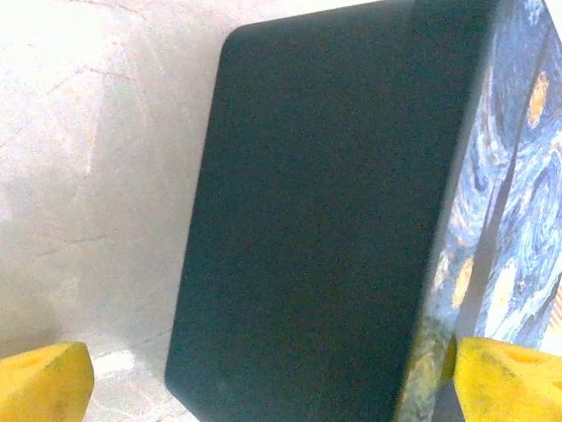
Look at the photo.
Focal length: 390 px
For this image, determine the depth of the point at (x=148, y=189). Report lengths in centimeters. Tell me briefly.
Depth: 10.7 cm.

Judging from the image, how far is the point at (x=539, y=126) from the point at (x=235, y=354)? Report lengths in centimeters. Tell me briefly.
Around 9.7 cm.

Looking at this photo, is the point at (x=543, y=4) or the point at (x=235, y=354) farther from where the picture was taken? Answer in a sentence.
I'd go with the point at (x=235, y=354).

